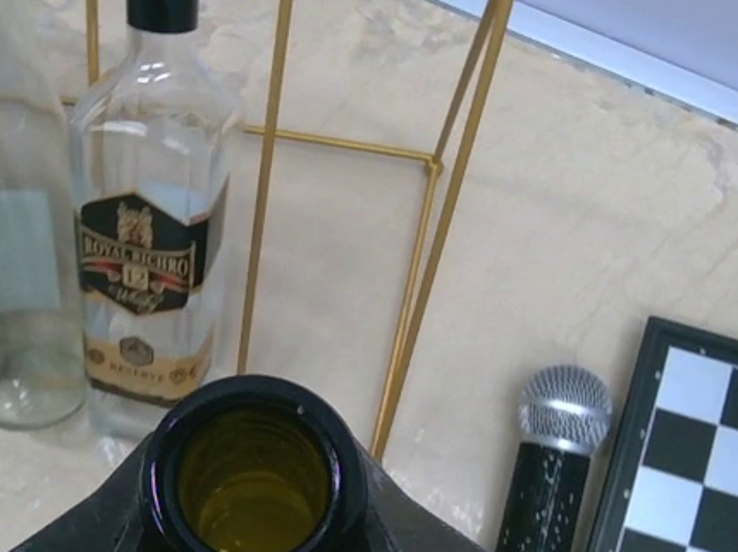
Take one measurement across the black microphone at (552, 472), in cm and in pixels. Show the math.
True size ~ 3.9 cm
Edges: (514, 463), (586, 481)
Size in the image = sqrt((586 - 514)**2 + (481 - 463)**2) = 74 px
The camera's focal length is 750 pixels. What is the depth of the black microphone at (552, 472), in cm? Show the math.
Distance = focal length * true size / size in the image = 750 * 3.9 / 74 = 39.5 cm
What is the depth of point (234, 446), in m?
0.127
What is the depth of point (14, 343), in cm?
40.4
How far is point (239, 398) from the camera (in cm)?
11.5
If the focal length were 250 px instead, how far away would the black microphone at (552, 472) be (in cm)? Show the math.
Distance = focal length * true size / size in the image = 250 * 3.9 / 74 = 13.2 cm
